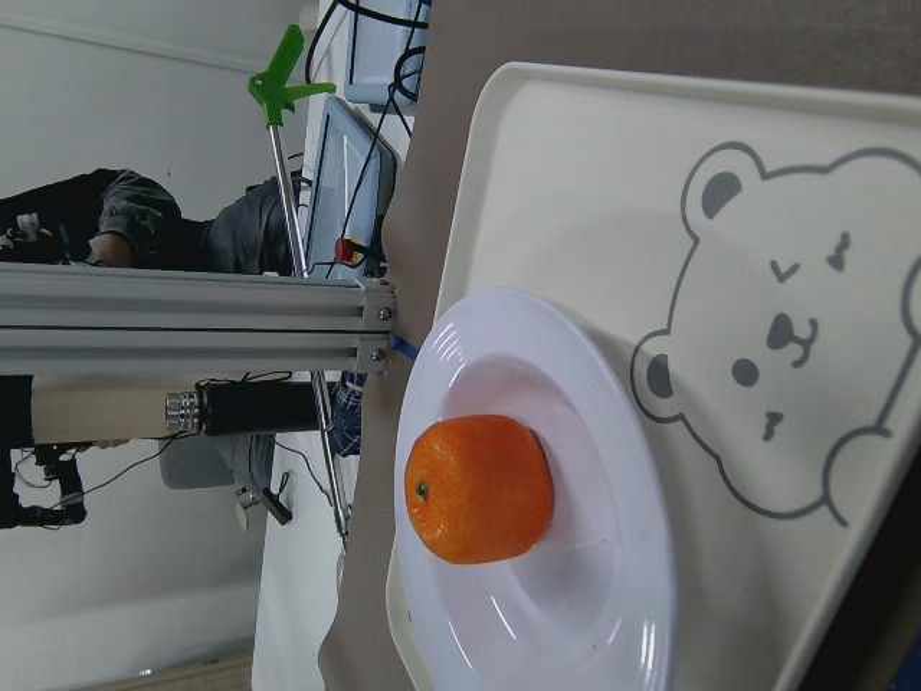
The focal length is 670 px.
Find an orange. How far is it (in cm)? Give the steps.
Location: (478, 485)
Opposite edges: (469, 416), (487, 561)
Span in pixels = √((487 - 469)² + (561 - 416)²) = 146 px
True span ≈ 6.6 cm
Distance = focal length × true span / span in pixels = 670 × 6.6 / 146 = 30.3 cm
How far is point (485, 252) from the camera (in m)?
0.372
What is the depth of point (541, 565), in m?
0.323
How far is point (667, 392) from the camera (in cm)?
25.1
